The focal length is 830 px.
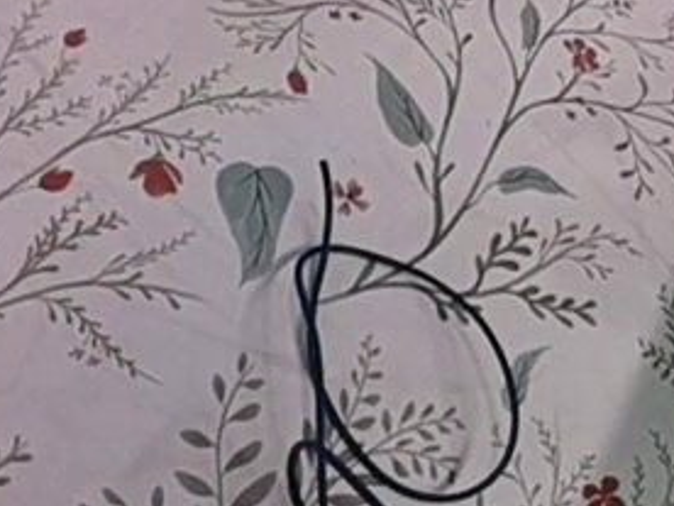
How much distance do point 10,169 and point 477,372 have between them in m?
0.122

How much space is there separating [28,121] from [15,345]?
5.7cm

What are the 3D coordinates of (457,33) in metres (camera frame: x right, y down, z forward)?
(0.038, -0.072, 0.264)

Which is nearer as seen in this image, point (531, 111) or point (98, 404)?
point (98, 404)

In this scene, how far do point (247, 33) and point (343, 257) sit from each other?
0.073 meters

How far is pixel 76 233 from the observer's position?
181 millimetres

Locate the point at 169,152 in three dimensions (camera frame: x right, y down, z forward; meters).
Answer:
(-0.041, -0.025, 0.200)

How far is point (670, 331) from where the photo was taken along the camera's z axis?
236 millimetres

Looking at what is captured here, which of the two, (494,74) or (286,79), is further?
(494,74)

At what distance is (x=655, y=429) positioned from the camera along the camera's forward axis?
0.216 meters

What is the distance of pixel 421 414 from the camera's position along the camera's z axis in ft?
0.627

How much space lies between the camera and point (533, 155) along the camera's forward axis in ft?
0.819

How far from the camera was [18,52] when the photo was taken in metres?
0.199

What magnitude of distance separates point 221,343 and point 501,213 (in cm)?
9.3

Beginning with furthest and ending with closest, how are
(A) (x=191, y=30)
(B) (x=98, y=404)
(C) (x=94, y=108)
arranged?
(A) (x=191, y=30), (C) (x=94, y=108), (B) (x=98, y=404)

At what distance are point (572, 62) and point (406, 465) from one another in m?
0.166

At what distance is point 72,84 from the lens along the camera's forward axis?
0.200m

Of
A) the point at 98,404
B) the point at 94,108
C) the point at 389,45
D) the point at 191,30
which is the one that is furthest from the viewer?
the point at 389,45

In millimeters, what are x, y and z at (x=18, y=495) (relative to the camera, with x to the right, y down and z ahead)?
(-63, 45, 150)

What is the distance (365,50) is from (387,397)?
107mm

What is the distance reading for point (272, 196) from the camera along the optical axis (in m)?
0.205

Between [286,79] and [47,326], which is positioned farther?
[286,79]

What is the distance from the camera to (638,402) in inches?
8.61
